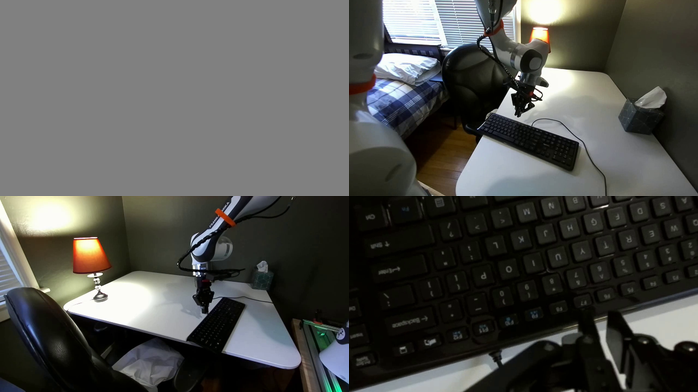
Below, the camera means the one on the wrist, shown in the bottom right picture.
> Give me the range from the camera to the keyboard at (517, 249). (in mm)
I'd say 203 millimeters.
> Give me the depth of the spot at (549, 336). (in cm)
20.6 centimeters.
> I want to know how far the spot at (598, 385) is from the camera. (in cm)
That's 8.7 centimeters.
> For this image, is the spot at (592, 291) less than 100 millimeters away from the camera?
no
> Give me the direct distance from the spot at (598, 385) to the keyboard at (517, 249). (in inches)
Approximately 5.3 inches.
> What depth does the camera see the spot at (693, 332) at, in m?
Roughly 0.228 meters from the viewpoint.
